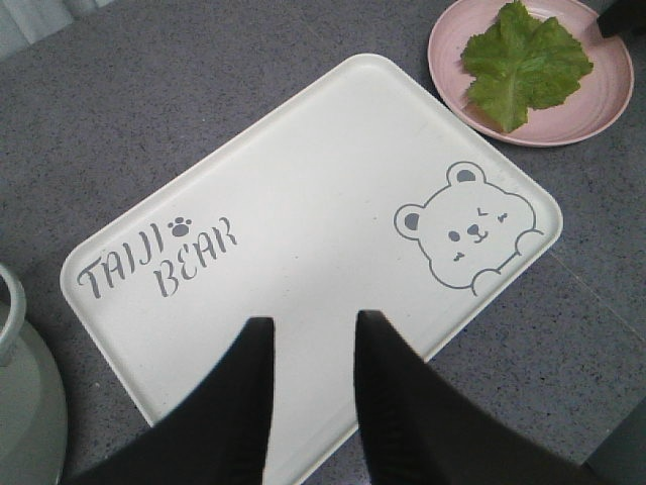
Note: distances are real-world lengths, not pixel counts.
1. Work out how far pixel (166, 253) is from pixel (30, 227). Tell me briefly.
Best guess: 5.2 inches.
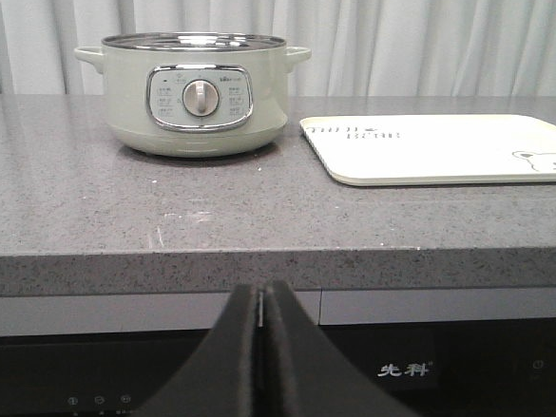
2. Work out how far pixel (23, 315) is from pixel (139, 52). Tell me briefly.
Best guess: 11.6 inches.
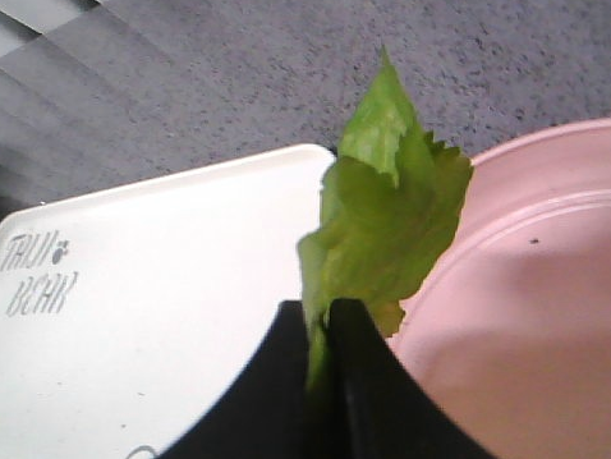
3. Work out how far pixel (37, 161) is from pixel (123, 19). Tell me briefly.
Best guess: 6.3 inches.
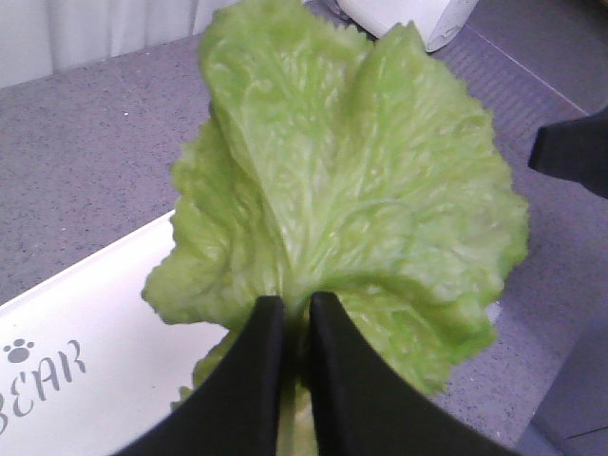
4. Work out how far pixel (473, 141) is from pixel (474, 196). Tell me briefly.
Best guess: 0.7 inches.
